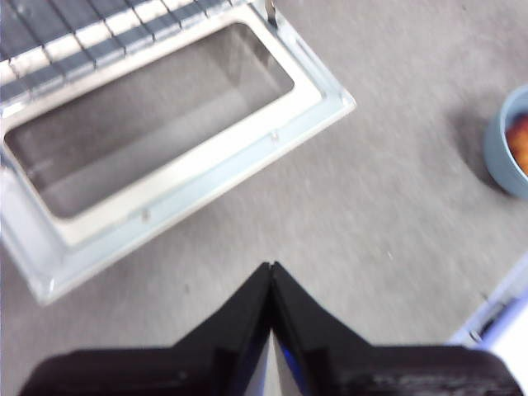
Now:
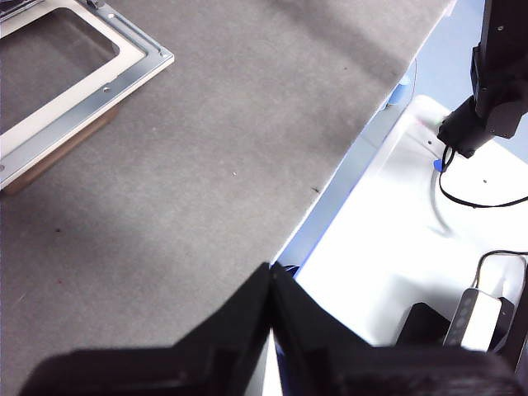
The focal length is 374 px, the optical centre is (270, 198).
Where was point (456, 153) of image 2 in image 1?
out of view
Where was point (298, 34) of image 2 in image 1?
[493, 83]
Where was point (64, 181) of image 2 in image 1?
[203, 230]
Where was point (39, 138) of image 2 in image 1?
[193, 186]
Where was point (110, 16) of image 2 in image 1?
[292, 40]
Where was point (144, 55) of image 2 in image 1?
[322, 98]
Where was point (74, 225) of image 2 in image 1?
[205, 286]
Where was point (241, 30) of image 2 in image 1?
[426, 69]
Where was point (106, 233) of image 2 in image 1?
hidden
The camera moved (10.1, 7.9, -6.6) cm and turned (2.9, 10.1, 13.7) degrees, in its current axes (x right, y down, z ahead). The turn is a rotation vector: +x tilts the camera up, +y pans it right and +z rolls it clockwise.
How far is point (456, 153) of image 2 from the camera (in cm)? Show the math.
Match in image 1: out of view, so can't triangulate
Depth by eye ≈ 52.1 cm
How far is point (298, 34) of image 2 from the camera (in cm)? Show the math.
Match in image 1: (493, 83)
Lens distortion: small
Without the rotation = (493, 83) rotated by (-2.9, -10.1, -13.7) degrees = (382, 74)
Disparity in x = 382 − 298 = 84 px
Pixels from centre = 382 − 270 = 112 px
Depth = (focal length × move right − pixels from centre × move ahead) ÷ disparity = (374 × 10.1 − 112 × (-6.6)) ÷ 84 = (3777.4 − (-739.2)) ÷ 84 = 4516.6 ÷ 84 = 53.8 cm
